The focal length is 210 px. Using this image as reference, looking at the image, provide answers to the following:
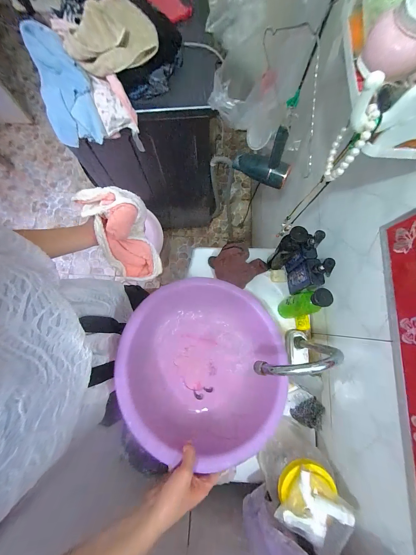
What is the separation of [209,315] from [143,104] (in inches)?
27.80

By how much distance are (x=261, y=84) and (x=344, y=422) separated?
80.3 cm

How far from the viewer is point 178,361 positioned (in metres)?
0.514

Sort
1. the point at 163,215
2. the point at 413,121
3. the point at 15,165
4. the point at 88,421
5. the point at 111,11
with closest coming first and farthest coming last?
the point at 413,121
the point at 88,421
the point at 111,11
the point at 163,215
the point at 15,165

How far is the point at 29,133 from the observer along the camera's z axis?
1.648 m

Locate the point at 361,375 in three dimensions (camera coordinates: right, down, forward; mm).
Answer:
(294, 189, 411)

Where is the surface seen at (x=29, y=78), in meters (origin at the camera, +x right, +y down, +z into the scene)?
(-1.554, -1.735, 1.870)

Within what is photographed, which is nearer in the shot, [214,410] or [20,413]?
[20,413]

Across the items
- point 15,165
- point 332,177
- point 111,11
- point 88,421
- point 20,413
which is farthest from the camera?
point 15,165

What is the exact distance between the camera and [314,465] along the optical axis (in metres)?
0.406

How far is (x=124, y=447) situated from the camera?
0.345 metres

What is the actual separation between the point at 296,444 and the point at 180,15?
1.470m

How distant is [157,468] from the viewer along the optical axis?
1.085ft

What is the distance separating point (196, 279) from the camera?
1.672 feet

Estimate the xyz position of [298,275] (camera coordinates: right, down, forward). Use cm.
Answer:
(23.6, -0.5, 56.1)

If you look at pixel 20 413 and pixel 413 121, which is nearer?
pixel 20 413

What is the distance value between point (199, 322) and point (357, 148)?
45.8cm

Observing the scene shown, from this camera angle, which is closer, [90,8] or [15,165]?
[90,8]

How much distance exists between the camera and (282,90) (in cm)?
48.6

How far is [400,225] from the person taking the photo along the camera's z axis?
1.114 feet

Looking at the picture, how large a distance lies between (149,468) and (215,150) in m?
0.970

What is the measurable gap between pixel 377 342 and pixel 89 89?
0.995m

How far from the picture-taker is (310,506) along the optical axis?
0.369 metres
